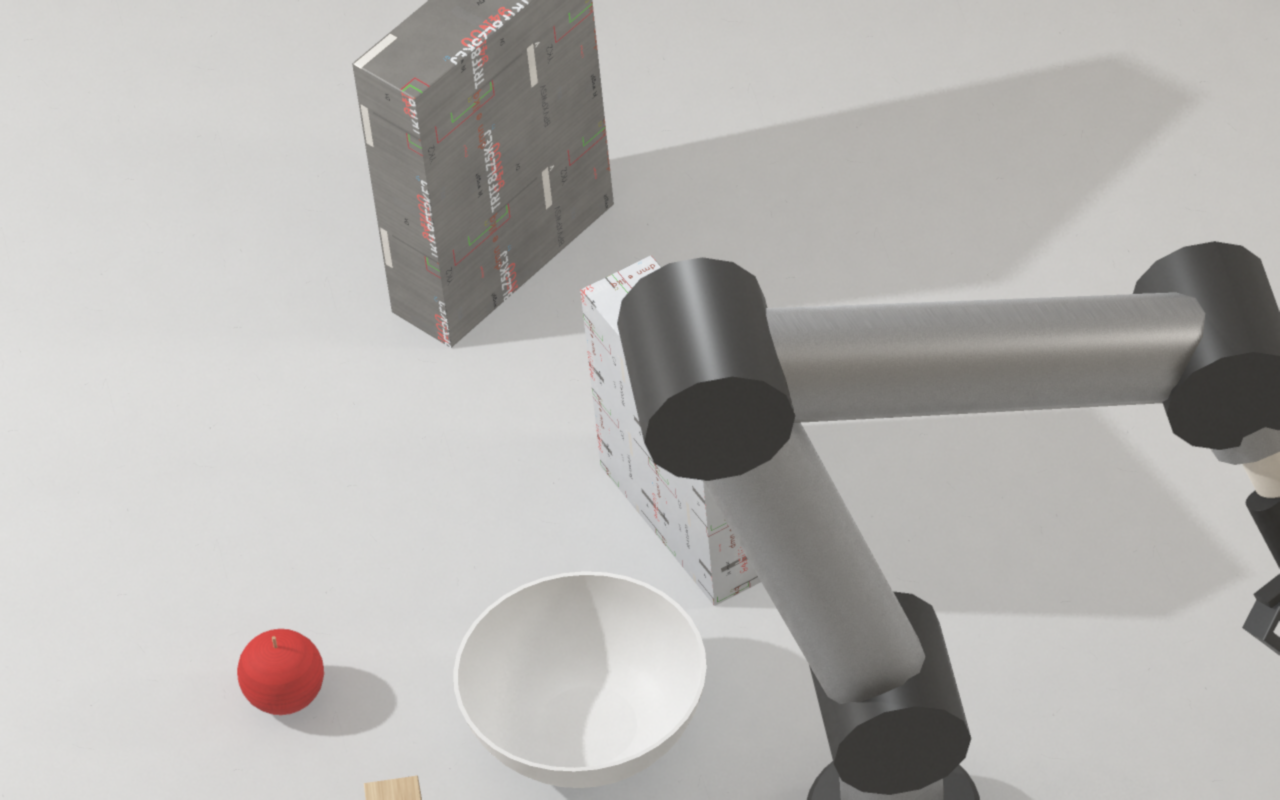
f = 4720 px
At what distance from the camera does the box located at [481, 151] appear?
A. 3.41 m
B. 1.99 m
A
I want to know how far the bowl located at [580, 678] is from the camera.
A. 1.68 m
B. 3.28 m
B
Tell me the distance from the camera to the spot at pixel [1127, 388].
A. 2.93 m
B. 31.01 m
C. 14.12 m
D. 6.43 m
A
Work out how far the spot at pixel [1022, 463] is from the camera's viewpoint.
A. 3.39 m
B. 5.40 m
A
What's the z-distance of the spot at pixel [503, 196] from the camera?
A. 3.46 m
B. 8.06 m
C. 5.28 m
A
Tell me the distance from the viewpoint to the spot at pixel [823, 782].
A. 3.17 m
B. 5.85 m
A
